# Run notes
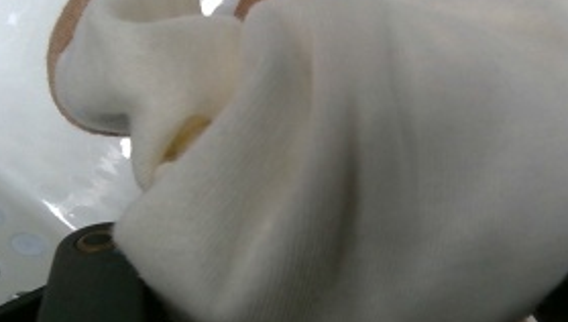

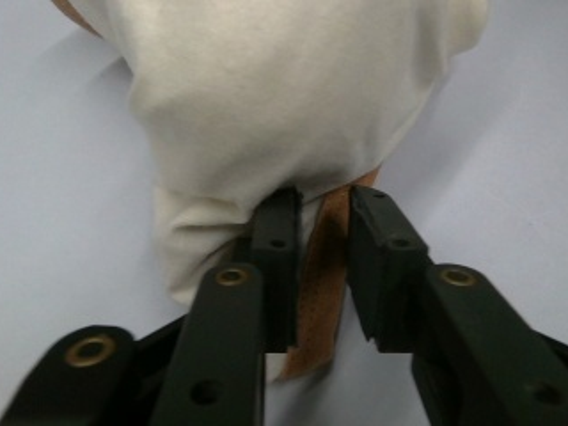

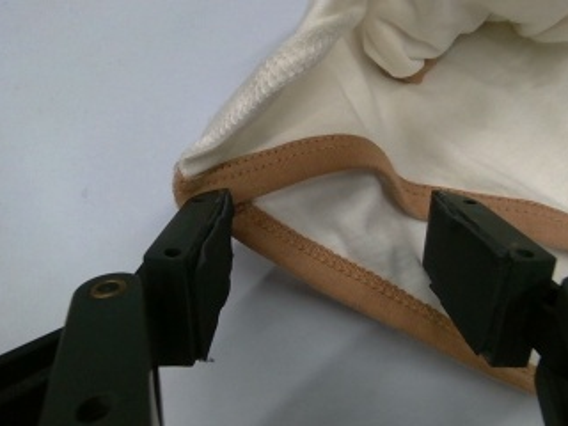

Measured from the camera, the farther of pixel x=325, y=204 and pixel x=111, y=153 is pixel x=111, y=153.
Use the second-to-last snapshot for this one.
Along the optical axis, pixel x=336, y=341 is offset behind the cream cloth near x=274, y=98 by 26 mm.
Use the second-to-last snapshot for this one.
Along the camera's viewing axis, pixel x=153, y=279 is 109 mm out.
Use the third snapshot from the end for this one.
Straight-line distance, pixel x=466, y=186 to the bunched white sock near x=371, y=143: 17 mm.
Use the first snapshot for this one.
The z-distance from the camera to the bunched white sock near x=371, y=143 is 62 mm.
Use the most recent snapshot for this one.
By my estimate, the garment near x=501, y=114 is 119 mm from the camera.
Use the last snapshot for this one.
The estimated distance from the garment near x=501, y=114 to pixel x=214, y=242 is 99 mm.
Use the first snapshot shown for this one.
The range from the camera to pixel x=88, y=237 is 84 mm.
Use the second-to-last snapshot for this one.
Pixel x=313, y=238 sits 98 mm from the camera.
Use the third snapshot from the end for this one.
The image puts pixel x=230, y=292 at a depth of 63 mm.
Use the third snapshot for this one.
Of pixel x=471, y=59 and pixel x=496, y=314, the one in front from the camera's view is pixel x=496, y=314.
